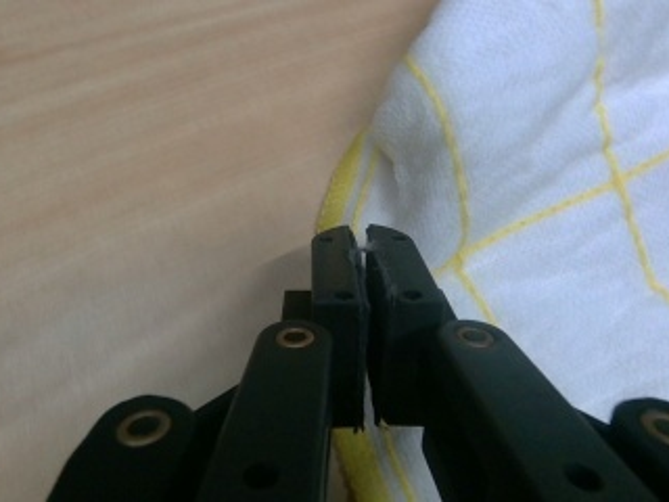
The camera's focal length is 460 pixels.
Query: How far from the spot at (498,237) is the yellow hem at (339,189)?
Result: 4 cm.
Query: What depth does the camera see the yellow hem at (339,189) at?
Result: 13 cm.
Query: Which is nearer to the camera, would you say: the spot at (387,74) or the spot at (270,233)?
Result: The spot at (270,233).
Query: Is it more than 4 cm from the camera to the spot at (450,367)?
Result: Yes.
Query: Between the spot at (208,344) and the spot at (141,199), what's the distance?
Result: 4 cm.
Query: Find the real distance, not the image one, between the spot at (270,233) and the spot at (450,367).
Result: 7 cm.
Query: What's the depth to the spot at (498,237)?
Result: 12 cm.
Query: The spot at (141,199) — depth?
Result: 12 cm.
